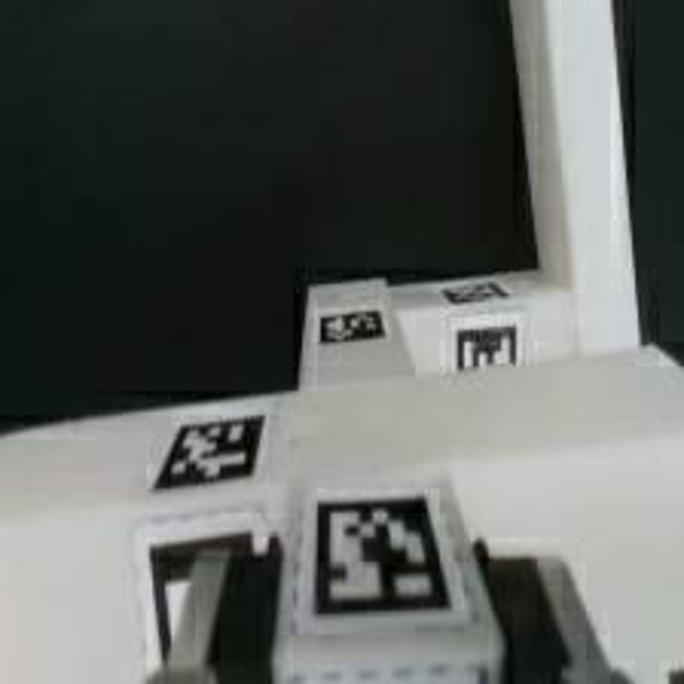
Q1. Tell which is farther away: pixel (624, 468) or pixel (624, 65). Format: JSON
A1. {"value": "pixel (624, 65)"}

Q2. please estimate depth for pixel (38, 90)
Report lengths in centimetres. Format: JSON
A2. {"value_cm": 17.4}

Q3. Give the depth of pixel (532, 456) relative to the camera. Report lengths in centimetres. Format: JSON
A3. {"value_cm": 9.5}

